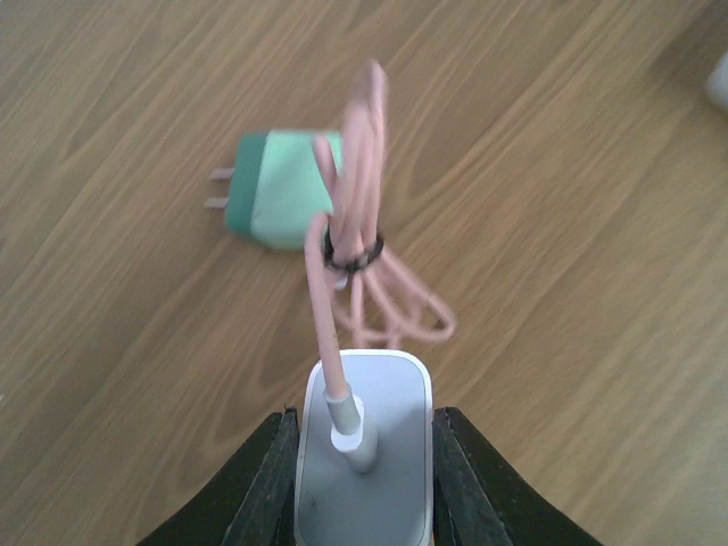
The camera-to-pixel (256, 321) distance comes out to 0.181 m.
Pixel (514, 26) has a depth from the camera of 0.182 m.
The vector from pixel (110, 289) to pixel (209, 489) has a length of 0.170 m.
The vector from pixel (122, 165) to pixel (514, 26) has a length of 0.190 m.
